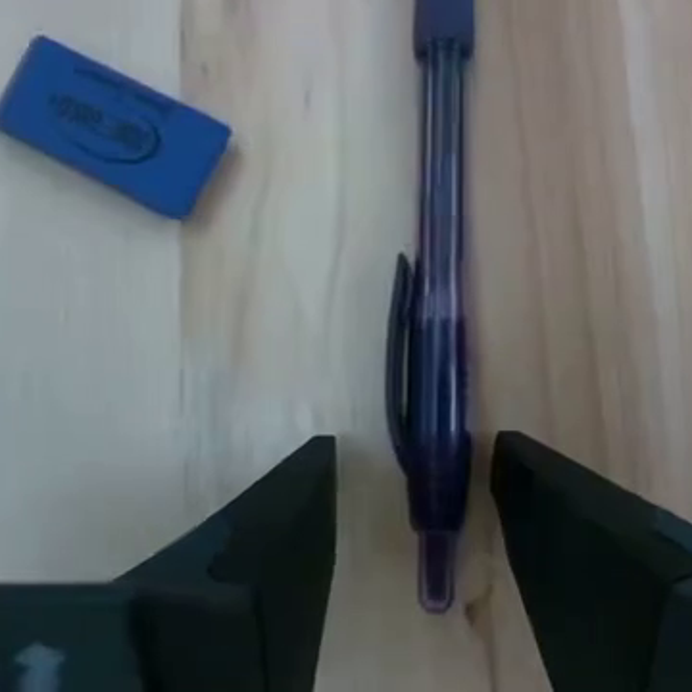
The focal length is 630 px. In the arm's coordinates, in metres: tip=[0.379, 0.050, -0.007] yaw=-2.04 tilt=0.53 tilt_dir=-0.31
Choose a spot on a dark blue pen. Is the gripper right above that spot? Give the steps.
Dark blue pen: pixel (437, 346)
Where the gripper would land: (413, 460)
Gap right in the image ≈ 0.005 m
Gap up in the image ≈ 0.019 m
Image right, in the arm's axes = (cos(yaw), sin(yaw)) = (cos(-2.04), sin(-2.04)) = (-0.452, -0.892)
Image up, in the arm's axes = (-sin(yaw), cos(yaw)) = (0.892, -0.452)
Move = gap right × image right + gap up × image up = 0.005 × (-0.452, -0.892) + 0.019 × (0.892, -0.452) = (0.015, -0.013) m
New position = tip + move = (0.379, 0.050) + (0.015, -0.013) = (0.394, 0.037) m
Length of the move = √(0.015² + (-0.013)²) = 0.01985 m
Lined up (within 0.02 m)? 0.01985 < 0.02, so yes
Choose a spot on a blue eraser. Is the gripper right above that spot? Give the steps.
Blue eraser: pixel (110, 131)
Where the gripper would land: (413, 460)
Gap right in the image ≈ -0.056 m
Gap up in the image ≈ 0.061 m
Image right, in the arm's axes = (cos(yaw), sin(yaw)) = (cos(-2.04), sin(-2.04)) = (-0.452, -0.892)
Image up, in the arm's axes = (-sin(yaw), cos(yaw)) = (0.892, -0.452)
Move = gap right × image right + gap up × image up = -0.056 × (-0.452, -0.892) + 0.061 × (0.892, -0.452) = (0.080, 0.022) m
New position = tip + move = (0.379, 0.050) + (0.080, 0.022) = (0.459, 0.072) m
Length of the move = √(0.080² + 0.022²) = 0.083 m
Lined up (within 0.02 m)? 0.083 ≥ 0.02, so no
